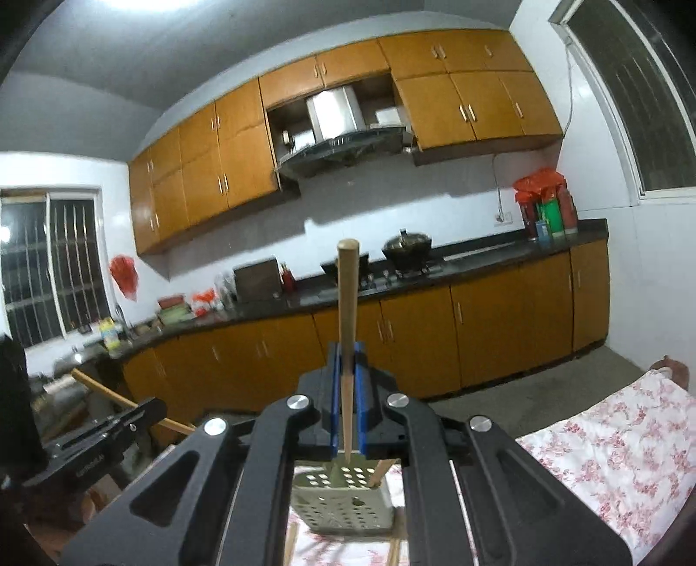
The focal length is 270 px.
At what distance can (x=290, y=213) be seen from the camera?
2.016 m

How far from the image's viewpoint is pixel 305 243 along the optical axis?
2.023 meters

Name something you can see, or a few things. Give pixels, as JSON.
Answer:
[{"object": "floral tablecloth", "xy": [609, 440]}]

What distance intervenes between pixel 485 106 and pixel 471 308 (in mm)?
1300

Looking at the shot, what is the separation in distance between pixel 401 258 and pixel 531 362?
41.62 inches

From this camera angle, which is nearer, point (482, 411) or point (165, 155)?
point (482, 411)

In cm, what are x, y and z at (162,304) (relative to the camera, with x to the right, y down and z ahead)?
(-169.2, 19.3, 203.7)

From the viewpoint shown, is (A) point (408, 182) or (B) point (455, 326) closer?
(B) point (455, 326)

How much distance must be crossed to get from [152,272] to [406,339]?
2416 millimetres

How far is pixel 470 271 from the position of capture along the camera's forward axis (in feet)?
4.232

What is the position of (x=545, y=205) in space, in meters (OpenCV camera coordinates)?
(1.396, -0.552, 1.435)

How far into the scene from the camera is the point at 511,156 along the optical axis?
5.294 feet

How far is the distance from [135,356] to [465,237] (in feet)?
8.002

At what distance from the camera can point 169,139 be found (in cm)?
169.8

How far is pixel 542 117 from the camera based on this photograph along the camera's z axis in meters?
1.186

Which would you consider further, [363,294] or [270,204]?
[270,204]

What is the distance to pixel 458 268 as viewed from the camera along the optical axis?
1.374 meters

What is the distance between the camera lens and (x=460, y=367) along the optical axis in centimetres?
139.0
